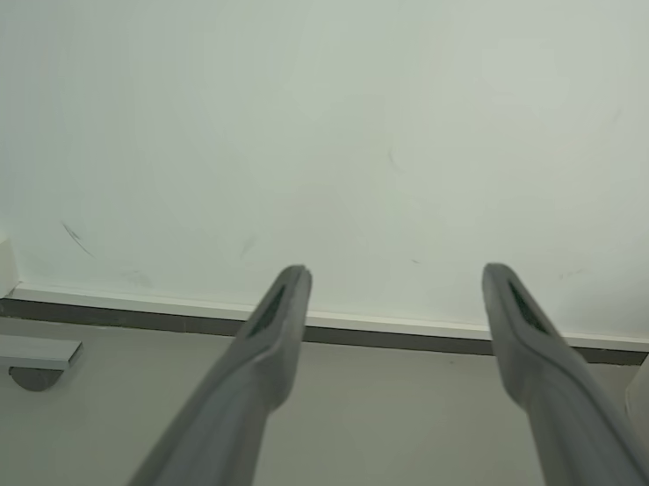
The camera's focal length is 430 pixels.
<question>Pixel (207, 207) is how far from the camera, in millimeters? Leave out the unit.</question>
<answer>680</answer>
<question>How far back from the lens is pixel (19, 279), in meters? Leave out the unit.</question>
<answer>0.758</answer>
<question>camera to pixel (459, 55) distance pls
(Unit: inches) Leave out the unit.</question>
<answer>21.6</answer>
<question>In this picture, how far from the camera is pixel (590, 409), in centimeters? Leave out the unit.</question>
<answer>6.2</answer>
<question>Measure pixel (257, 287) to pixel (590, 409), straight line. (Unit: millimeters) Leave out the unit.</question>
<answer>705</answer>
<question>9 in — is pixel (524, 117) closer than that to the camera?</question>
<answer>No</answer>
